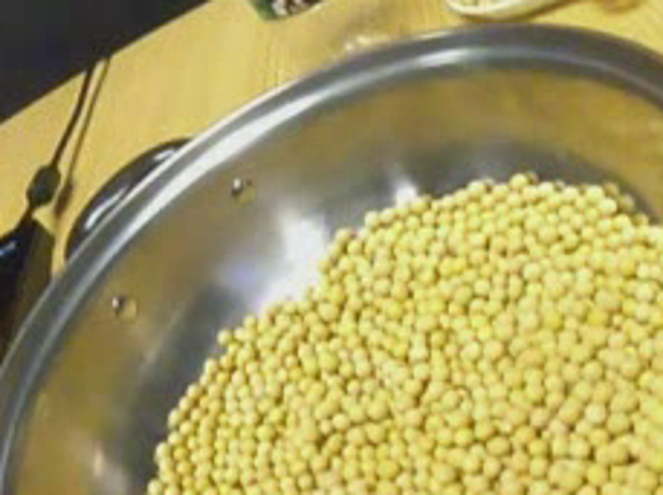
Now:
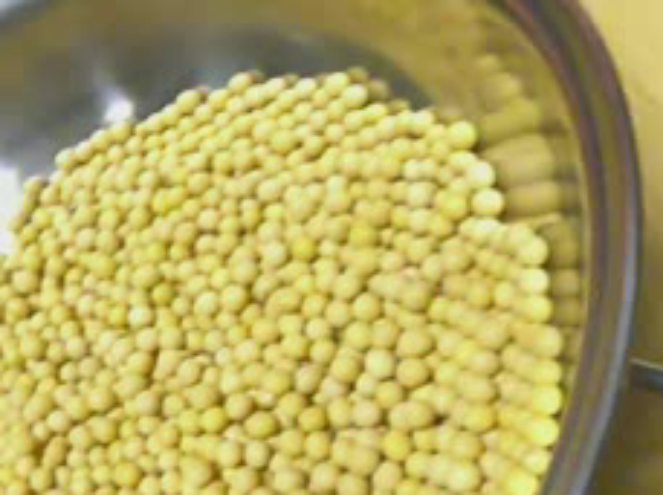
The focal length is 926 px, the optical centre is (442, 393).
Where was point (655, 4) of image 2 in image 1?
out of view
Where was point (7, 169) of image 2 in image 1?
[314, 225]
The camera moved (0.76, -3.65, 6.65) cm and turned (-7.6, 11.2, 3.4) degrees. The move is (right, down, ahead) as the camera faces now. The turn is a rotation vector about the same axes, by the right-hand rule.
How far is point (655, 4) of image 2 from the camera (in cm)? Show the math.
Match in image 1: out of view, so can't triangulate
Estimated depth ≈ 22.4 cm
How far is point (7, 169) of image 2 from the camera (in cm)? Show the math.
Match in image 1: (314, 225)
Lens distortion: too large to triangulate
Estimated depth ≈ 22.7 cm
